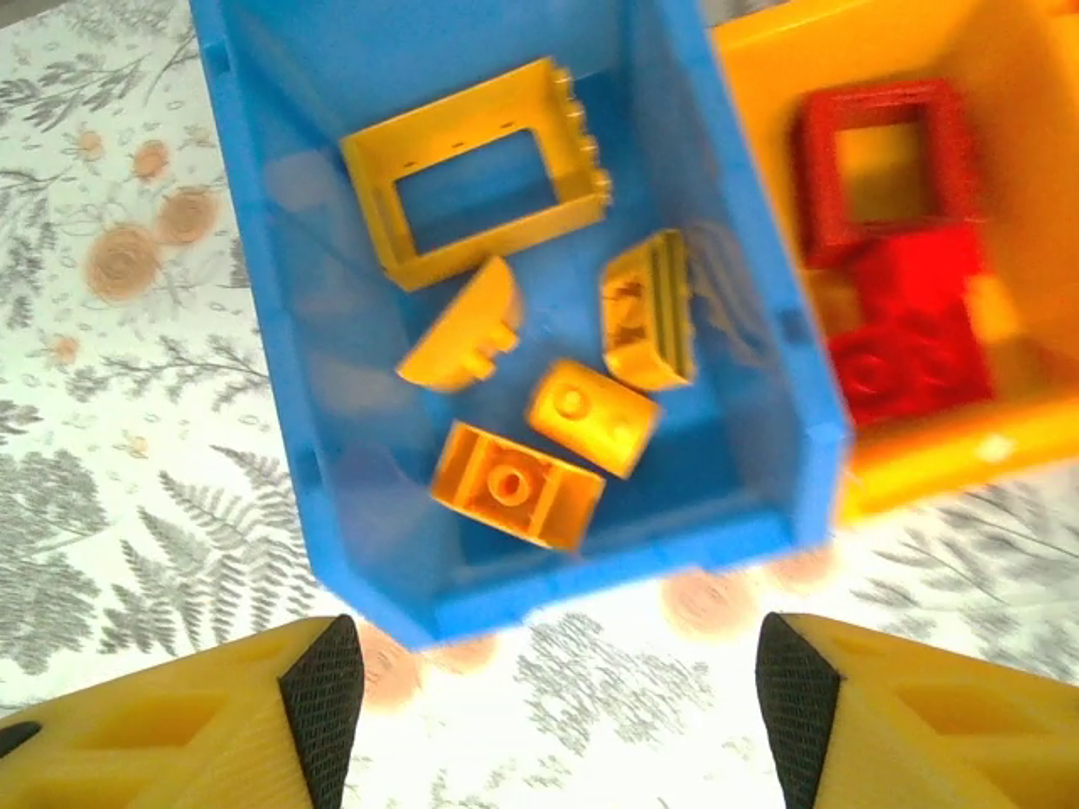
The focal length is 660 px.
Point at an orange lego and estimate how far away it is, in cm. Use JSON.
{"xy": [503, 484], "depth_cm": 25.2}
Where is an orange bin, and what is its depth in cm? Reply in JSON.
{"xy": [1009, 51], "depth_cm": 22.8}
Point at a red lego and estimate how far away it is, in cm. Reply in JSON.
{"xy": [931, 101], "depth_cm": 25.5}
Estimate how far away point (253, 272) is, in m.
0.20
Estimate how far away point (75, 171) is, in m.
0.34
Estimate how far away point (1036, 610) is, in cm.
26.0
